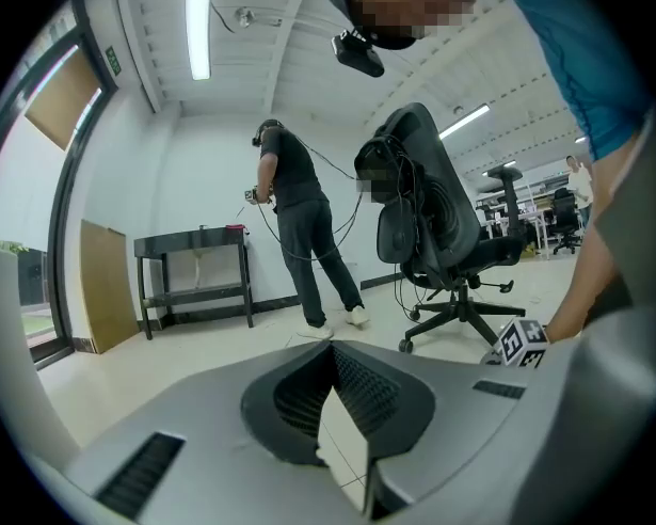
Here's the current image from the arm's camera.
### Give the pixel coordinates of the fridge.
I can't answer that: there isn't a fridge in the photo.

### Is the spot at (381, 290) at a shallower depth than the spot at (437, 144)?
No.

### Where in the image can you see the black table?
(197, 247)

